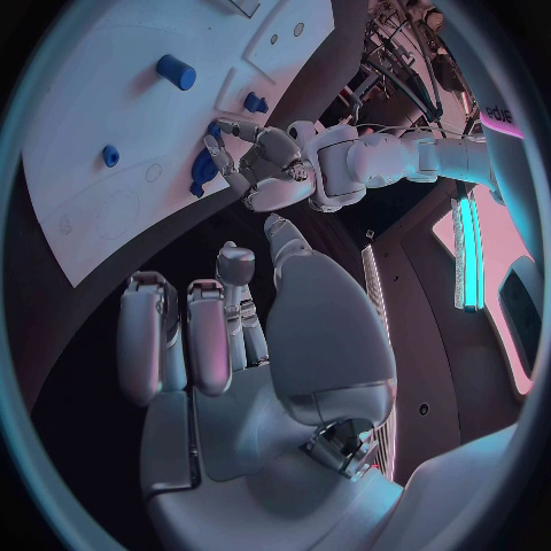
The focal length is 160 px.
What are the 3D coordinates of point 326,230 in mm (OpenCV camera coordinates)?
(713, -460, 1889)

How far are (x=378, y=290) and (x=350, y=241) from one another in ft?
2.876

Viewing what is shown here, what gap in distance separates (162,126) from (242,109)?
0.136 metres

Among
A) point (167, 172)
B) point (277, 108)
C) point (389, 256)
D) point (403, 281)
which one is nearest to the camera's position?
point (167, 172)

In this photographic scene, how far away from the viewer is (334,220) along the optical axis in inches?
92.09

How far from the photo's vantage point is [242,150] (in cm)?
30.5

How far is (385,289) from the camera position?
6.514 feet

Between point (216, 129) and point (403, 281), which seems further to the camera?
point (403, 281)

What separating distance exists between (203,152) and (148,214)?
11.6 centimetres

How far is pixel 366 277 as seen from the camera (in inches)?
99.08

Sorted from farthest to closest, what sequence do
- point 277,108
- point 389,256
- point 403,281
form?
point 389,256 → point 403,281 → point 277,108

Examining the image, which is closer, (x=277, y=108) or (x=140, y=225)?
(x=140, y=225)

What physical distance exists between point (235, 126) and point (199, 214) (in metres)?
0.228

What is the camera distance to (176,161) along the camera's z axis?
171mm

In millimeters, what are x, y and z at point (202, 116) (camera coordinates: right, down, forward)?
(-91, -168, 152)

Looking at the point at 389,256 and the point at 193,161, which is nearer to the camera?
the point at 193,161

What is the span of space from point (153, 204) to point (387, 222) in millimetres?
3460

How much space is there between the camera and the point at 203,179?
0.237 metres

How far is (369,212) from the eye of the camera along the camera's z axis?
2537 millimetres

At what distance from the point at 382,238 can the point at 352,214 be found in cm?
72.3

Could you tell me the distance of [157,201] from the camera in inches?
7.44

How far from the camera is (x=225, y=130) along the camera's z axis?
17.7 centimetres

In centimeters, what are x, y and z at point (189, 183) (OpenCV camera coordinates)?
(-14.3, -12.9, 23.2)
